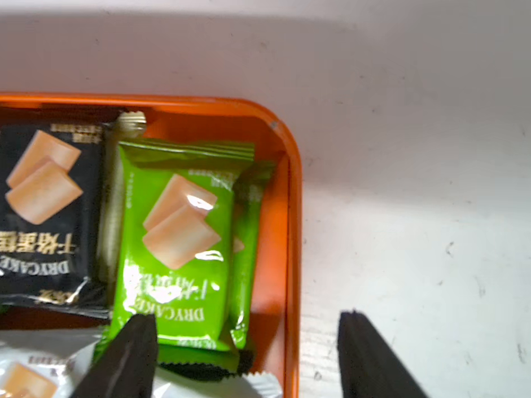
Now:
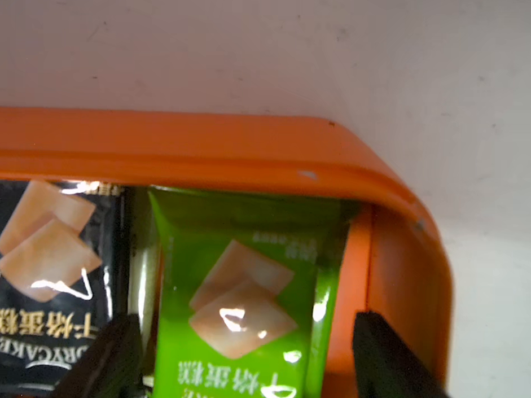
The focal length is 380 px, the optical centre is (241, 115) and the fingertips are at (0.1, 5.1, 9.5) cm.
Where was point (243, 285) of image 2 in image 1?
[182, 209]
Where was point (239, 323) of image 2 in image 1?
[178, 239]
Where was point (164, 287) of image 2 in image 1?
[126, 215]
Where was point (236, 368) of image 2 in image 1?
[177, 277]
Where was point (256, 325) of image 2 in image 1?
[191, 240]
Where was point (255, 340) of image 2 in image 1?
[190, 252]
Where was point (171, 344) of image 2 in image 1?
[129, 260]
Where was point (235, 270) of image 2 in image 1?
[176, 197]
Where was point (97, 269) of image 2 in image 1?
[78, 197]
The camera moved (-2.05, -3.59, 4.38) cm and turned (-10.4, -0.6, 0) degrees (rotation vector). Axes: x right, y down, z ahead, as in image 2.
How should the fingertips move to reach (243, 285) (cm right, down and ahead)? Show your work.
Match in image 1: (182, 209)
Lens distortion: small
Corrected for the turn = (182, 209) rotated by (10.4, 0.6, 0) degrees = (188, 138)
Disparity in y = 138 - 285 = -147 px
Pixels from centre = 138 - 115 = 23 px
Depth = (focal length * move down - pixels from centre * move ahead) / disparity = (380 * (-3.59) - 23 * 4.38) / (-147) = (-1364.2 - 100.74) / (-147) = -1464.94 / (-147) = 10.0 cm
Right of the camera ≈ 0.1 cm
Down from the camera ≈ 4.1 cm
Offset = (right, down, depth) - fingertips = (0.1, 4.1, 10.0) - (0.1, 5.1, 9.5) = (0.0, -1.0, 0.5) cm
Would the fingertips close on that exact spot? maybe
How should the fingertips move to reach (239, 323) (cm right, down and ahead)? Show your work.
Match in image 1: (178, 239)
Lens distortion: small
Corrected for the turn = (178, 239) rotated by (10.4, 0.6, 0) degrees = (185, 166)
Disparity in y = 166 - 323 = -157 px
Pixels from centre = 166 - 115 = 51 px
Depth = (focal length * move down - pixels from centre * move ahead) / disparity = (380 * (-3.59) - 51 * 4.38) / (-157) = (-1364.2 - 223.38) / (-157) = -1587.58 / (-157) = 10.1 cm
Right of the camera ≈ -0.1 cm
Down from the camera ≈ 5.2 cm
Offset = (right, down, depth) - fingertips = (-0.1, 5.2, 10.1) - (0.1, 5.1, 9.5) = (-0.2, 0.1, 0.6) cm
Would the fingertips close on that exact spot? yes
